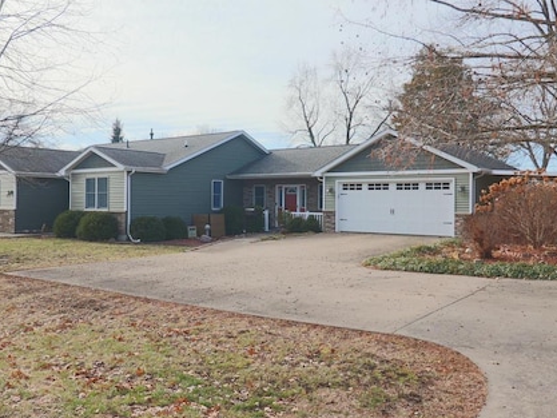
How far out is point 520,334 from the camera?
649 centimetres

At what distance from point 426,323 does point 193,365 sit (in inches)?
123

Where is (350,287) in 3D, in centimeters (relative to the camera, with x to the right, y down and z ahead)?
(126, 138, 975)

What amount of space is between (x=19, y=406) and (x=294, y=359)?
254cm

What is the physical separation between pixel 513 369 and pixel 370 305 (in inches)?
121

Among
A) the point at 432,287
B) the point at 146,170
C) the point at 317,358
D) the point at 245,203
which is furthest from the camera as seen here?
the point at 245,203

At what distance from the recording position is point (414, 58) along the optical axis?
10.3m

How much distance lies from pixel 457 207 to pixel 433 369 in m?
14.2

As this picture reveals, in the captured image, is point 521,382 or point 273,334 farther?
point 273,334

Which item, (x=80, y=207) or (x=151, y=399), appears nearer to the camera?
(x=151, y=399)

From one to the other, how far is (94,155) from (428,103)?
14732 mm

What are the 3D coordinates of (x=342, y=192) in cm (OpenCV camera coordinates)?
(246, -62, 2144)

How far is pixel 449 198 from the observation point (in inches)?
747

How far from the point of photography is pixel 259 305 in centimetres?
832

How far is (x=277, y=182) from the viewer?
24739mm

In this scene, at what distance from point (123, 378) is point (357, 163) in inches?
659

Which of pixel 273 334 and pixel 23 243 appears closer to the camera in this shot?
pixel 273 334

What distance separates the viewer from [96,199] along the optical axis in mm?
21818

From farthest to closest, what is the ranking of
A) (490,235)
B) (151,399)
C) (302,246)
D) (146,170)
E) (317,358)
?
(146,170) → (302,246) → (490,235) → (317,358) → (151,399)

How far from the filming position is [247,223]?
2418 centimetres

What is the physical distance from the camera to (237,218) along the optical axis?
23.5 m

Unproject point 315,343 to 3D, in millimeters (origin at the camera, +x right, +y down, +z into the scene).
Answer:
(412, 1498, 6201)

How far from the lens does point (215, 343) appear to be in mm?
6247
